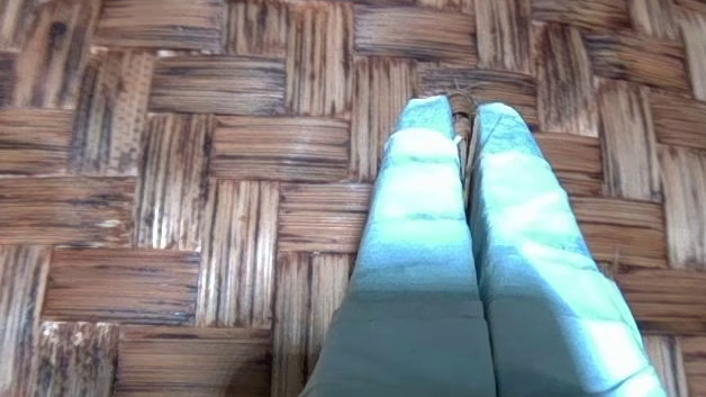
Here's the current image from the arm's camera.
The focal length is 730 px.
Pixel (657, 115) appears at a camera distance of 16.0 cm.
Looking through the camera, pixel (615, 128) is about 15.6 cm away.
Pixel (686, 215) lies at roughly 15.3 cm from the camera.
